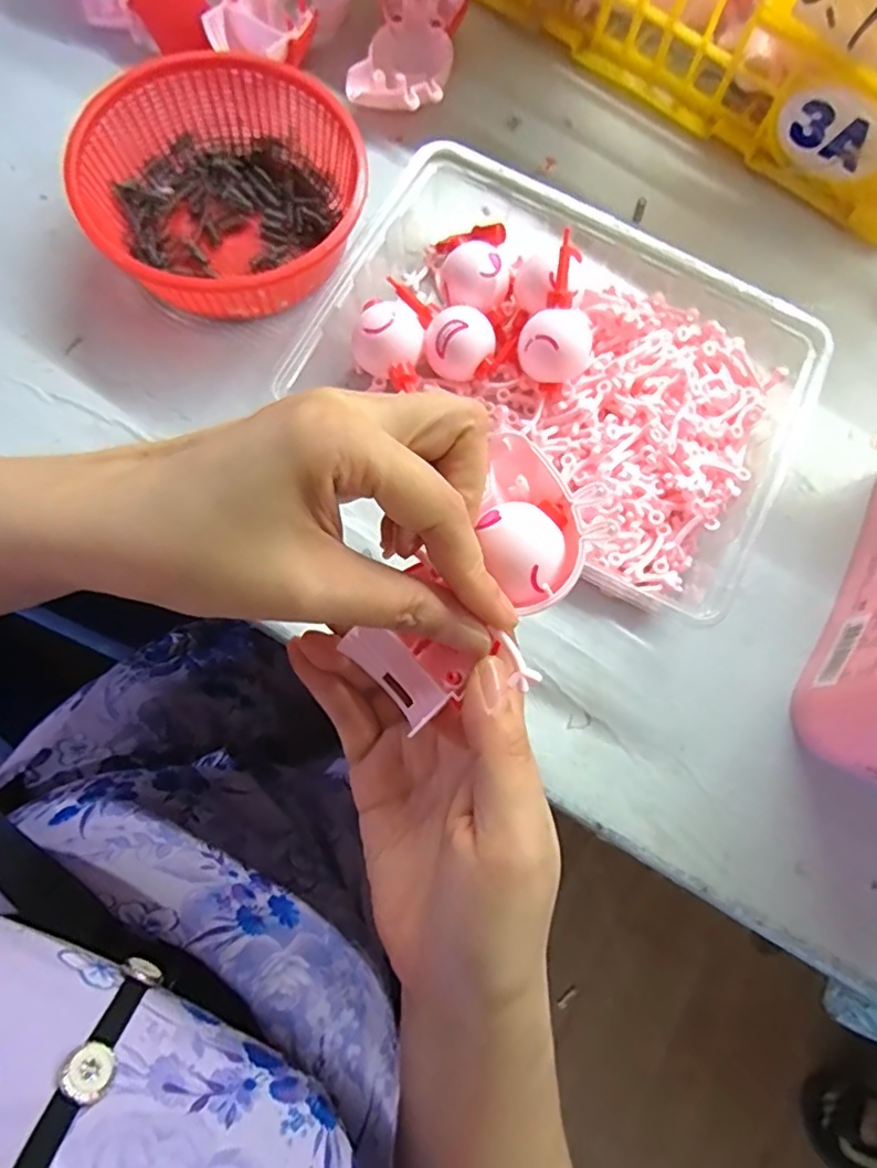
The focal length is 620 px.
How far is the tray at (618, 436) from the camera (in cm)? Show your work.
Edge pixels: (336, 275), (777, 497)
Real size: about 24.2 cm
Size in pixels = sqrt((777 - 336)^2 + (497 - 275)^2) = 494 px
Depth = focal length * real size / size in pixels = 620 * 24.2 / 494 = 30.4 cm
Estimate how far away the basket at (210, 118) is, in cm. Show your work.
Edge pixels: (63, 185), (368, 185)
Real size: about 15.3 cm
Size in pixels = 368 - 63 = 305 px
Depth = focal length * real size / size in pixels = 620 * 15.3 / 305 = 31.1 cm
